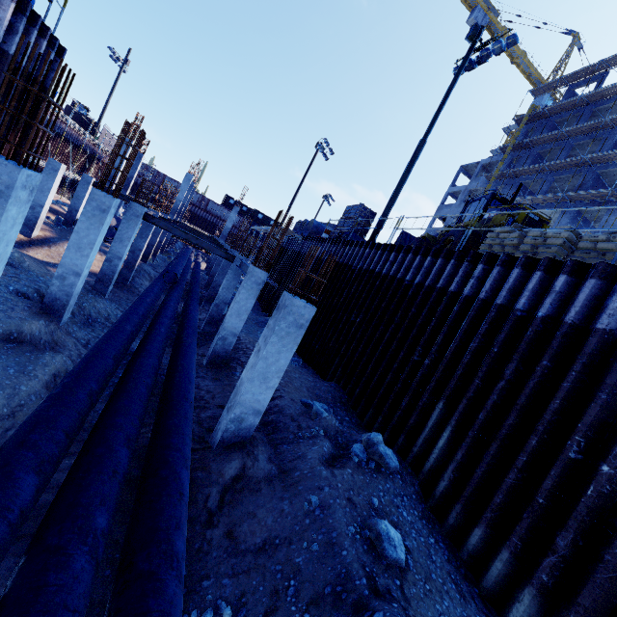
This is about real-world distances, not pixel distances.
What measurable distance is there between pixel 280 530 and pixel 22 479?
3.60 metres

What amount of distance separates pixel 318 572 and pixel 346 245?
1339 cm

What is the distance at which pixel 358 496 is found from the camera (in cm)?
578

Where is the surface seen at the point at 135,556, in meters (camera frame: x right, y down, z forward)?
(-1.78, 2.56, 3.18)

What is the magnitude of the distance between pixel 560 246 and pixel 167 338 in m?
10.7

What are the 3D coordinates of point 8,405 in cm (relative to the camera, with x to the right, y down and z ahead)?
(-586, 189, 602)

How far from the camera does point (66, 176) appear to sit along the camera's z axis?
101 feet

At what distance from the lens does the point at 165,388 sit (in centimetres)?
662

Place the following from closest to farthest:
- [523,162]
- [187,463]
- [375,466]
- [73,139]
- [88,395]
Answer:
[187,463], [88,395], [375,466], [73,139], [523,162]

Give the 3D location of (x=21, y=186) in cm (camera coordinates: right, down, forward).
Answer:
(-417, -177, 448)

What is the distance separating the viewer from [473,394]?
22.4 feet

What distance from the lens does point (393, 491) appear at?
6.39m

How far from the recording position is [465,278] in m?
8.41

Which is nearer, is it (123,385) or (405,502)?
(123,385)

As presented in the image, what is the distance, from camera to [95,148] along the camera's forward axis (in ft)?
112

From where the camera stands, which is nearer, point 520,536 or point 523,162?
point 520,536

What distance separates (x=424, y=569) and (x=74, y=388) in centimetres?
640

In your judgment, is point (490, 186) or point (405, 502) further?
point (490, 186)

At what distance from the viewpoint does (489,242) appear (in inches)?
374

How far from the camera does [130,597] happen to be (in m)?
2.83

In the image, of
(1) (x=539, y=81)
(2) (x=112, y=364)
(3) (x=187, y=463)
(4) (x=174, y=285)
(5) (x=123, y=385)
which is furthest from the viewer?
(1) (x=539, y=81)

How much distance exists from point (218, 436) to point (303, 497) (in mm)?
2138

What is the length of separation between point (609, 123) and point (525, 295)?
3869 cm
